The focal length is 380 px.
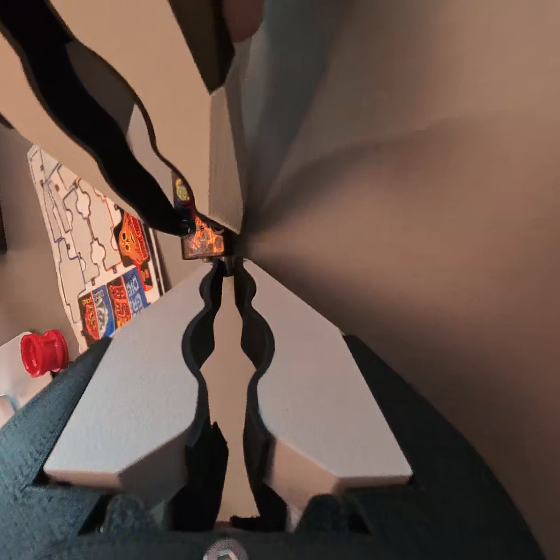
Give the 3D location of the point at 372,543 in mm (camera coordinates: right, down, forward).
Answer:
(12, 36, 51)

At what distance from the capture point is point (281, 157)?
139mm

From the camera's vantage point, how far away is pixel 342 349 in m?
0.092

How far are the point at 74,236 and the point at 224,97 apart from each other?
0.579 ft

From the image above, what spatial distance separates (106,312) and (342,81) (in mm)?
168

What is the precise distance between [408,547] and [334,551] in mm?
13

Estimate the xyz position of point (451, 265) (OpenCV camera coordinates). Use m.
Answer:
(0.047, -0.003, 0.114)

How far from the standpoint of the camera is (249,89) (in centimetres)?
14.3

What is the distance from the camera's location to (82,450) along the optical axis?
61mm

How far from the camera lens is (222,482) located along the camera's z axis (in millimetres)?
172

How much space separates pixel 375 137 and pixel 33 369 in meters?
0.259

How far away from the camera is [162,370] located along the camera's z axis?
80 mm

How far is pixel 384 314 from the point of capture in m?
0.125

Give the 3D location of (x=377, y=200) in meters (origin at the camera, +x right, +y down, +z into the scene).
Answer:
(0.028, -0.024, 0.123)

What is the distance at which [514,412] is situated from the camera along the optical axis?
109 millimetres

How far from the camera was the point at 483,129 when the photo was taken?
0.107 metres
